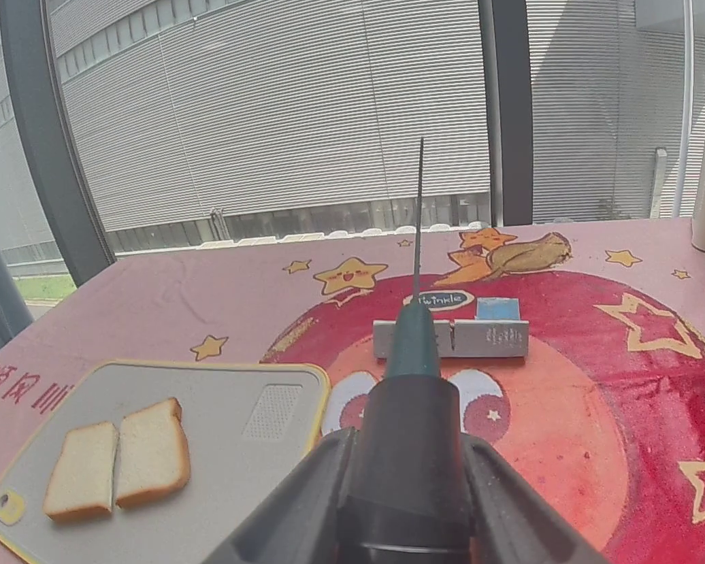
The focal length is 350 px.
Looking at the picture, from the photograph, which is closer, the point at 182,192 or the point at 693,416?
the point at 693,416

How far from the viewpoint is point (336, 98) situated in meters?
0.801

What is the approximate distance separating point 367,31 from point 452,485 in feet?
2.897

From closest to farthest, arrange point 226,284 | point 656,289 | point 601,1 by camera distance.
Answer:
point 656,289
point 226,284
point 601,1

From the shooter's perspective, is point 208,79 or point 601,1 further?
point 208,79

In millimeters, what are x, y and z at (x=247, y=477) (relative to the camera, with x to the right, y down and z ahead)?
(-64, 115, 196)

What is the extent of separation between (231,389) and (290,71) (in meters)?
0.794

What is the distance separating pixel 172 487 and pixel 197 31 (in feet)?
3.354

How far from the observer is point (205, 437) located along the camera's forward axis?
0.230m

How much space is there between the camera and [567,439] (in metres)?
0.172

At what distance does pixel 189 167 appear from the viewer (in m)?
1.001

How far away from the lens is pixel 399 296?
34.2cm

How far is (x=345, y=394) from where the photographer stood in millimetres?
247

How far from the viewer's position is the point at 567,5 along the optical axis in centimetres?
51.9

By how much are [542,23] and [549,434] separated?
80.0 centimetres

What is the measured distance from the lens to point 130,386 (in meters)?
0.288

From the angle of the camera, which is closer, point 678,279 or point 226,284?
point 678,279

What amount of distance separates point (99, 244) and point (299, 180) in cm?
88.6

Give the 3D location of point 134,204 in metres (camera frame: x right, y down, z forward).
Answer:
(-0.761, -0.253, 1.132)

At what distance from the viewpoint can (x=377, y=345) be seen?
0.267 m

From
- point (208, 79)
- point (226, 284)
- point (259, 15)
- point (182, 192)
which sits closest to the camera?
point (226, 284)

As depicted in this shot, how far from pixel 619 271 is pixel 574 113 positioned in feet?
1.857

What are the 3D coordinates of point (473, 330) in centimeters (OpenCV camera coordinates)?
(8.5, 3.6, 24.1)
